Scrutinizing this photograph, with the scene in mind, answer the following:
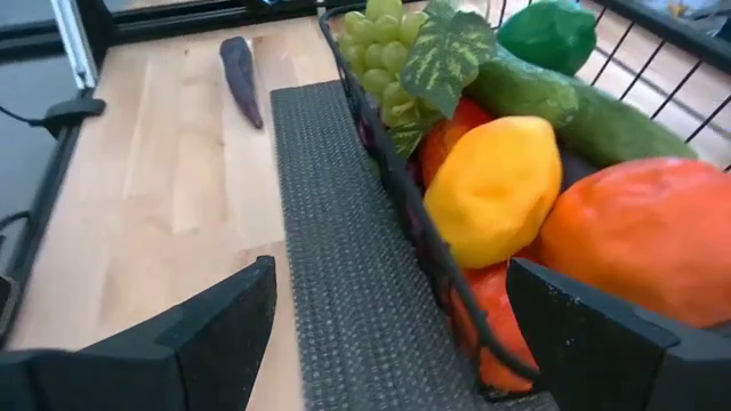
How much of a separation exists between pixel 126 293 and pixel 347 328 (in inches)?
6.55

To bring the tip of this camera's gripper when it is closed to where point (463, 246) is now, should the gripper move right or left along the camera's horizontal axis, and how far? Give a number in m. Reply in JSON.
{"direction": "right", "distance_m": 0.033}

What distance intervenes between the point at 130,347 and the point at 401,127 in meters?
0.18

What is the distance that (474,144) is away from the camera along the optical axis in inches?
6.59

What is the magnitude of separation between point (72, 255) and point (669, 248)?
38.1 cm

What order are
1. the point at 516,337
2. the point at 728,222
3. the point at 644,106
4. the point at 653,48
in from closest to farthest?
the point at 728,222 → the point at 516,337 → the point at 644,106 → the point at 653,48

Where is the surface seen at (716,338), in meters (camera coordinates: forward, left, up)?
(0.062, -0.059, -0.022)

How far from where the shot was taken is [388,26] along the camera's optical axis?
9.23 inches

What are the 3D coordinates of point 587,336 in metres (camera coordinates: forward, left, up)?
(0.075, -0.046, -0.026)

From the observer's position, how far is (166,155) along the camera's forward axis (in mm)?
370

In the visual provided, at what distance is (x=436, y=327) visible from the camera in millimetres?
243

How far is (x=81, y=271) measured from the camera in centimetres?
28.5

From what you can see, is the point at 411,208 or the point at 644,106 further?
the point at 644,106

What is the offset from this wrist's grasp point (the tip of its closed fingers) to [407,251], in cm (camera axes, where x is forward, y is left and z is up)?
(17.2, -2.2, -1.5)

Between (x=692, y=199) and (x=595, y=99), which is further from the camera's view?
(x=595, y=99)

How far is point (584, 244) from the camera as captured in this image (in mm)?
140

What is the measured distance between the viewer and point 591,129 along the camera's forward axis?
8.15 inches

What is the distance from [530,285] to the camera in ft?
0.31

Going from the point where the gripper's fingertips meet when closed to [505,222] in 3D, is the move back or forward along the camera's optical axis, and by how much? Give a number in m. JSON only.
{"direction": "forward", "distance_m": 0.046}

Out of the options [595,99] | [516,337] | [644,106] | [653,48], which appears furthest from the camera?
[653,48]

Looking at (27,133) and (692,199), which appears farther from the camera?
(27,133)

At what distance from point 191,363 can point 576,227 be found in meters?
0.14

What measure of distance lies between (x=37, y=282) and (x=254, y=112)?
0.781 ft

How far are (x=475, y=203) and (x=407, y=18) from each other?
5.62 inches

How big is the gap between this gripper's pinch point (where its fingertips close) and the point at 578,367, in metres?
0.05

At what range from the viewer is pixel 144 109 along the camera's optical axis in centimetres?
42.8

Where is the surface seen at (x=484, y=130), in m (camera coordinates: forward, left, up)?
(0.169, -0.056, 0.035)
